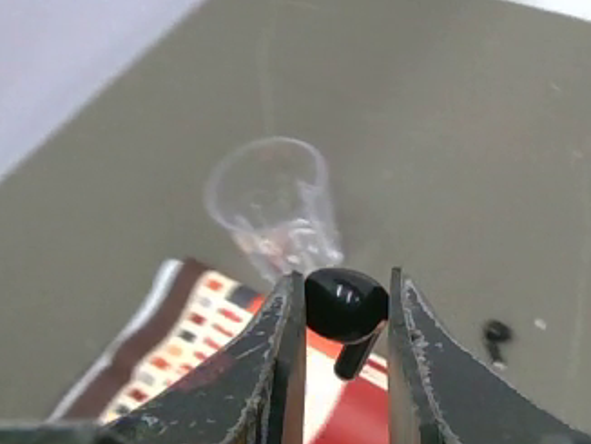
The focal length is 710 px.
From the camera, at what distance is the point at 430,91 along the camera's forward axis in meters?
0.630

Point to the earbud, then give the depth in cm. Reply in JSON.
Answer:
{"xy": [343, 299], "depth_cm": 14.8}

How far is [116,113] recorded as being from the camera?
733 mm

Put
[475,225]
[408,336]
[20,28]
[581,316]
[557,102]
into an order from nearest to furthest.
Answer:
[408,336] → [581,316] → [475,225] → [557,102] → [20,28]

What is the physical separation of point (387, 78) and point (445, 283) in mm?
233

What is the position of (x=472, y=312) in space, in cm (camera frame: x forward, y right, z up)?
(48.7, 12.3, -6.3)

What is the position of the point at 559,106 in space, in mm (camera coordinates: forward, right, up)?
(577, 222, 98)

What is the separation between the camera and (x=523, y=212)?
20.60 inches

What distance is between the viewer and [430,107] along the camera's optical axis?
61.7cm

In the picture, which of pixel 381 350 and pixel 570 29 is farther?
pixel 570 29

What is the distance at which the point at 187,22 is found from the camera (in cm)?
80.0

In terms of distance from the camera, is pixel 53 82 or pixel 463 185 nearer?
pixel 463 185

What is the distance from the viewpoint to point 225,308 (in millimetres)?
536

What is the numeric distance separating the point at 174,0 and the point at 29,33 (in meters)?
0.183

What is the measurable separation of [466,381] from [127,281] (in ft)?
1.727

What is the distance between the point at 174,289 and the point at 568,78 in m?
0.374

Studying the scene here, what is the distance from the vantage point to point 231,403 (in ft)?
0.278

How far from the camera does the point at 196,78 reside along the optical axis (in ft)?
2.404
